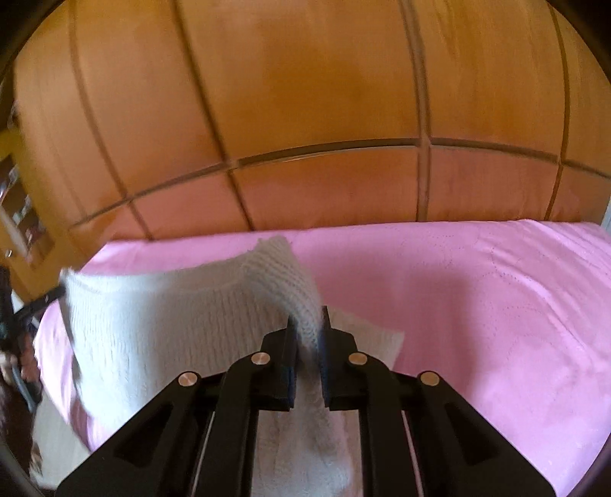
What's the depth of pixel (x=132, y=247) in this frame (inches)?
Its depth is about 23.2 inches.

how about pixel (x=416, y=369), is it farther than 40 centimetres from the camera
no

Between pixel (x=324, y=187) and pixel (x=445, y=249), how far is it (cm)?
They're about 25.1 centimetres apart.

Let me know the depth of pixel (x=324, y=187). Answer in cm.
About 44.1 centimetres.

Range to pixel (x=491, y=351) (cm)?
It's roughly 19.8 centimetres from the lens.

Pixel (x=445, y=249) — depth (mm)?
I'd say 342 millimetres.

